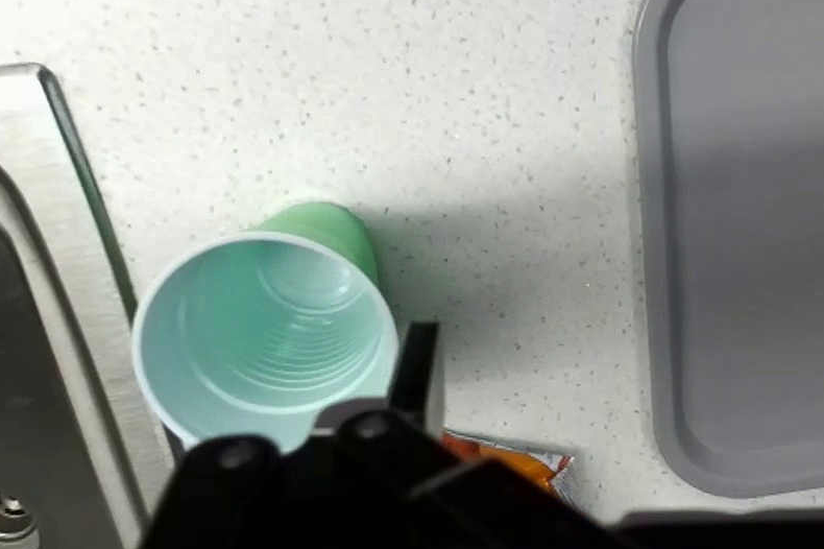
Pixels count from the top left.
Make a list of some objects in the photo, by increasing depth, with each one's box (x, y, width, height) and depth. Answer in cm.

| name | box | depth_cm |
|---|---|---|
| green plastic cup | [132, 202, 266, 251] | 36.4 |
| orange snack packet | [441, 430, 132, 72] | 40.5 |

